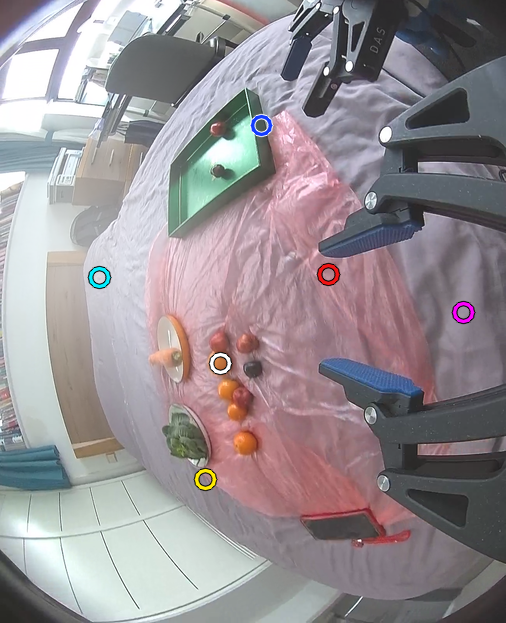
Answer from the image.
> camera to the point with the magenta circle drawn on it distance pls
Depth: 16.6cm.
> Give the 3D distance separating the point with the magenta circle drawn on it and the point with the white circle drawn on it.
It's about 36.9cm.
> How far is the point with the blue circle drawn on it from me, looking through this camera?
The depth is 31.1cm.
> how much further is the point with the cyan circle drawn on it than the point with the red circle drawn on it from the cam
92.6cm.
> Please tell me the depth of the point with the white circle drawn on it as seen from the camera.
40.8cm.
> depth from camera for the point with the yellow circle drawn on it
Depth: 53.0cm.
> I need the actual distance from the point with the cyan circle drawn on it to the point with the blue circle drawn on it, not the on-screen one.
132.6cm
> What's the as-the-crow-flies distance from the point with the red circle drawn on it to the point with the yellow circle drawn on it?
Looks like 61.9cm.
